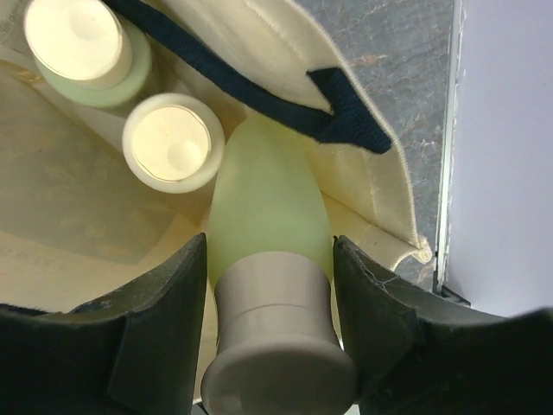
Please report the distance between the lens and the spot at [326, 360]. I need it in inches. About 3.5 inches
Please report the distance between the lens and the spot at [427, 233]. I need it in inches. About 17.5 inches
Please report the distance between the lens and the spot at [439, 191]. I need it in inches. About 17.3 inches
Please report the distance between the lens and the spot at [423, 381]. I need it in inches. About 2.4 inches
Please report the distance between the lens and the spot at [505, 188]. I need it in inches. About 16.0 inches
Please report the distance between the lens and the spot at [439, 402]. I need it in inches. About 2.3 inches
